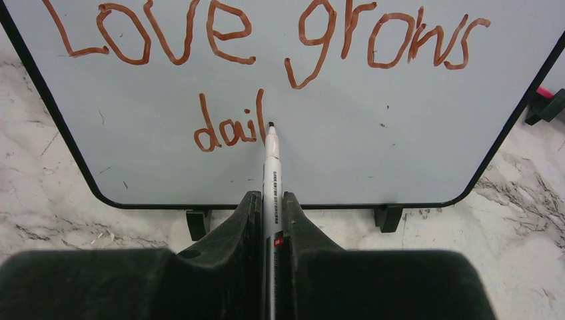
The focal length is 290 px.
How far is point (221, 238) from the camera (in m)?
0.086
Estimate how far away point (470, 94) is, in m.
0.175
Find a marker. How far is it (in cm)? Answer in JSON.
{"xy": [271, 168], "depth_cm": 15.2}
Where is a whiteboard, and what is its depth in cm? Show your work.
Position in the image: (391, 129)
Endpoints: (46, 103), (522, 103)
Span in the image = 522 - 46 = 476 px
Physical span ≈ 29.4 cm
Depth = focal length · physical span / span in the image = 290 · 29.4 / 476 = 17.9 cm
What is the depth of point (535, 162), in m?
0.294
